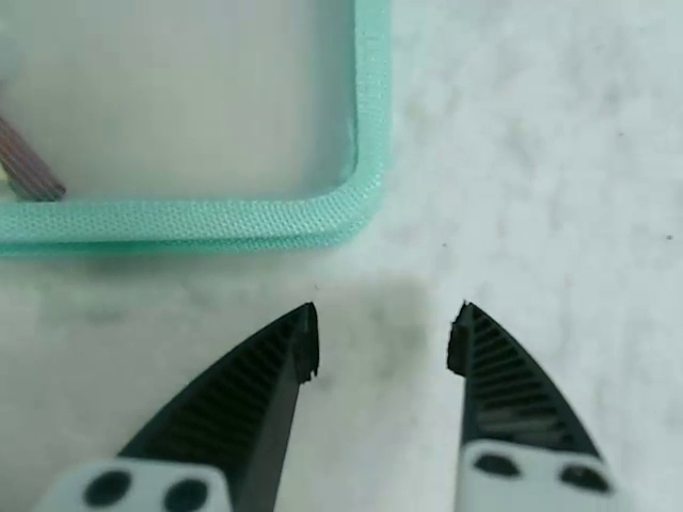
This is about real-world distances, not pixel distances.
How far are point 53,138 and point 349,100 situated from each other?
3.65 inches

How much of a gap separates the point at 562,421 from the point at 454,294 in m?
0.063

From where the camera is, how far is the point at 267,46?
6.05 inches

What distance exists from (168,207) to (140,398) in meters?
0.057

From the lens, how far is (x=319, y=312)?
14.6cm

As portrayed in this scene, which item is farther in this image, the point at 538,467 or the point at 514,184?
the point at 514,184

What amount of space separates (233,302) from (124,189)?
0.048 metres

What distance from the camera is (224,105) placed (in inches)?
5.98

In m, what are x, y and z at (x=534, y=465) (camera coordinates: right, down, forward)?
(0.029, 0.033, 0.077)

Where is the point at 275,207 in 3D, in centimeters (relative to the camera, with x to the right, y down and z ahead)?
(-2.2, -1.4, 14.2)

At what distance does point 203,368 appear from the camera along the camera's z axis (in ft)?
0.471

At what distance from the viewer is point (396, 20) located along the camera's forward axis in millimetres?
158

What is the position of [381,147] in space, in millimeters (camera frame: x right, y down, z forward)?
(9, -33, 147)

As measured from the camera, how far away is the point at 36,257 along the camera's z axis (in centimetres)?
14.6

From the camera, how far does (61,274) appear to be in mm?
146

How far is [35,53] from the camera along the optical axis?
0.154 metres

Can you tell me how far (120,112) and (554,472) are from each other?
151 mm

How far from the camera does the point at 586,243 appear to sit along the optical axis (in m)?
0.150

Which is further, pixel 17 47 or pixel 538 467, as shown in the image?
pixel 17 47

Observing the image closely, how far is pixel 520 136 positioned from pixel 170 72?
11.3cm
